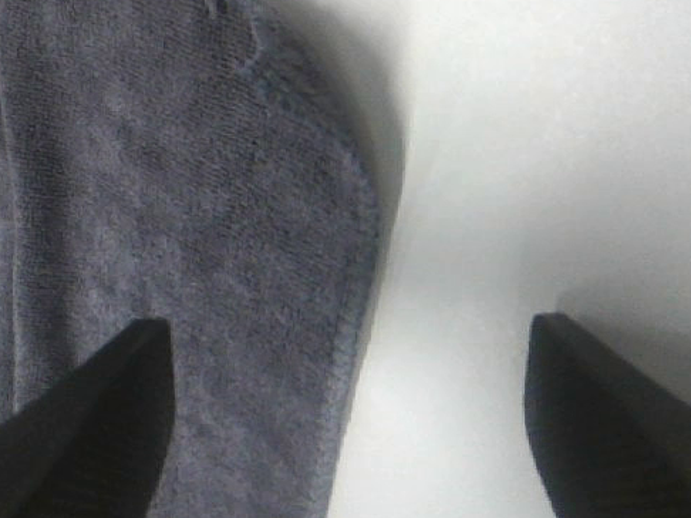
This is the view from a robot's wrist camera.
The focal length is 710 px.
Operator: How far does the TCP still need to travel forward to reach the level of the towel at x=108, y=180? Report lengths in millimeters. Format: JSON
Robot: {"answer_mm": 87}
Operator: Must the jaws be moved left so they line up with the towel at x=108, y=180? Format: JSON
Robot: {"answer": true}
